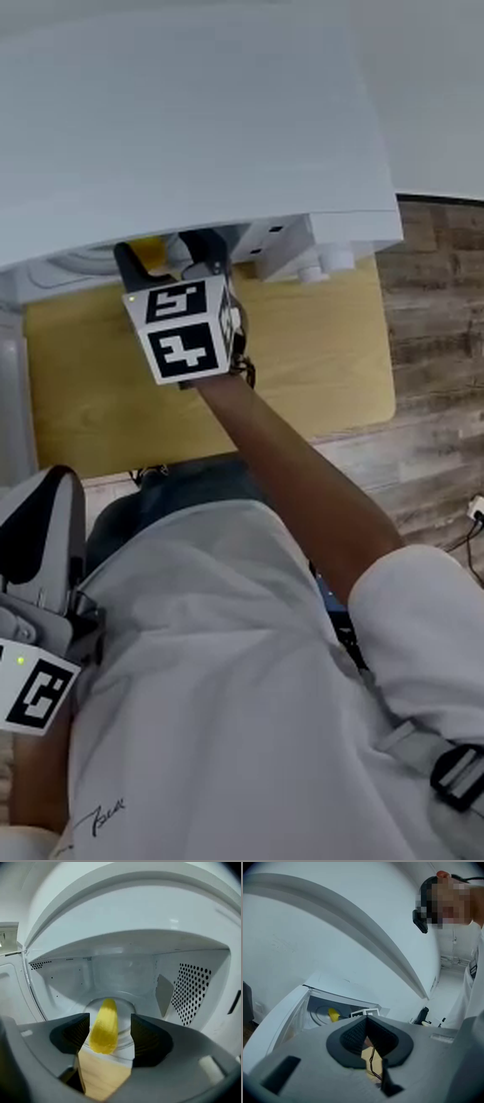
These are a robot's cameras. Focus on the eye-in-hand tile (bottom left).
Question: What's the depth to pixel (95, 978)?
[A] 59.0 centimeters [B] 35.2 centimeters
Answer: [B]

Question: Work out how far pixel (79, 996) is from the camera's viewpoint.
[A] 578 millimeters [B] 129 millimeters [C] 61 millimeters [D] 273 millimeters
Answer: [D]

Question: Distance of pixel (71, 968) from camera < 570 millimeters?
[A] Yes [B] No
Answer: [A]

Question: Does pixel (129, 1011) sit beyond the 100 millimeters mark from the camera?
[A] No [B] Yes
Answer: [B]

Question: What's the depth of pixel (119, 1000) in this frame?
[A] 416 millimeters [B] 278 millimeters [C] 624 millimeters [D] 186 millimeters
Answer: [B]

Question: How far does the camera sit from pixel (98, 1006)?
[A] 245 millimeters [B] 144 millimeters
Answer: [A]

